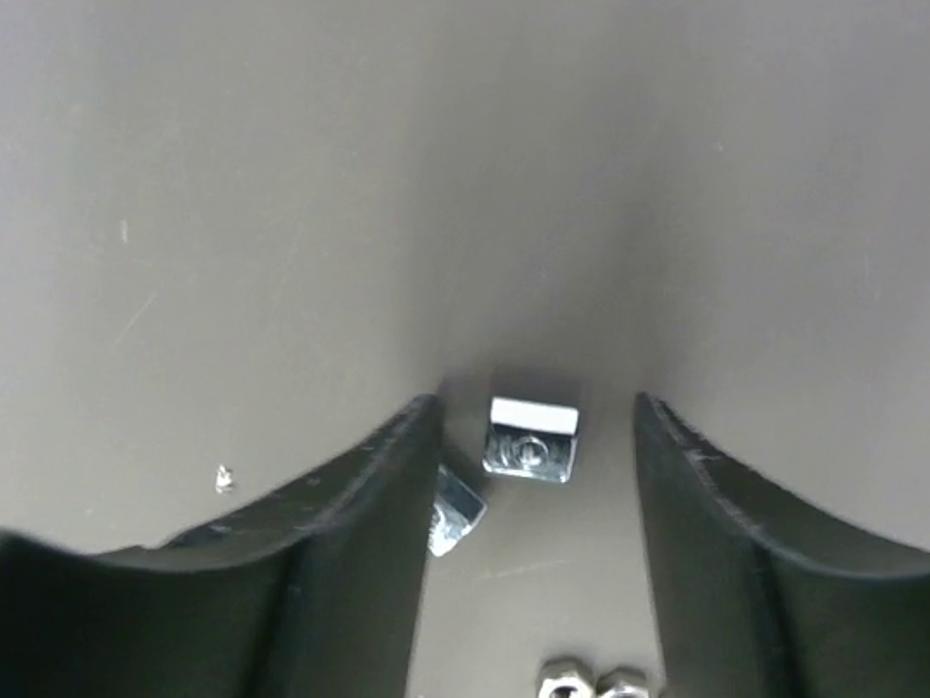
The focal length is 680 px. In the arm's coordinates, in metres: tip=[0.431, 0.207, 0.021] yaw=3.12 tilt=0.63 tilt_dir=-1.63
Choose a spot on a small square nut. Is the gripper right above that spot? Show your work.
Small square nut: pixel (531, 436)
Where the gripper would land: (535, 404)
Offset right in the image ~ -0.001 m
Offset up in the image ~ -0.007 m
Image right, in the arm's axes = (cos(yaw), sin(yaw)) = (cos(3.12), sin(3.12)) = (-1.000, 0.022)
Image up, in the arm's axes = (-sin(yaw), cos(yaw)) = (-0.022, -1.000)
Move = offset right * image right + offset up * image up = -0.001 * (-1.000, 0.022) + (-0.007) * (-0.022, -1.000) = (0.001, 0.007) m
New position = tip + move = (0.431, 0.207) + (0.001, 0.007) = (0.432, 0.214) m
Length of the move = sqrt(0.001**2 + 0.007**2) = 0.007 m
Lined up (within 0.02 m)? 0.007 < 0.02, so yes
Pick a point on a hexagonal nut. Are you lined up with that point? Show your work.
Hexagonal nut: pixel (566, 690)
Where the gripper would land: (535, 404)
Offset right in the image ~ 0.009 m
Offset up in the image ~ -0.082 m
Image right, in the arm's axes = (cos(yaw), sin(yaw)) = (cos(3.12), sin(3.12)) = (-1.000, 0.022)
Image up, in the arm's axes = (-sin(yaw), cos(yaw)) = (-0.022, -1.000)
Move = offset right * image right + offset up * image up = 0.009 * (-1.000, 0.022) + (-0.082) * (-0.022, -1.000) = (-0.007, 0.082) m
New position = tip + move = (0.431, 0.207) + (-0.007, 0.082) = (0.424, 0.289) m
Length of the move = sqrt((-0.007)**2 + 0.082**2) = 0.082 m
Lined up (within 0.02 m)? 0.082 >= 0.02, so no
